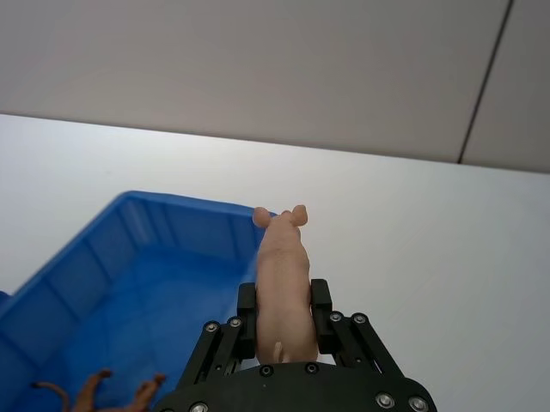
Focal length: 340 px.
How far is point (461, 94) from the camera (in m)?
0.429
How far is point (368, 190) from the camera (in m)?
0.444
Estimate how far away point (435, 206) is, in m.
0.413
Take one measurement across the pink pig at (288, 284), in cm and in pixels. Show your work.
Physical size ≈ 2.5 cm
Edges: (257, 286), (308, 283)
Size in the image = √((308 − 257)² + (286 − 283)²) = 51 px
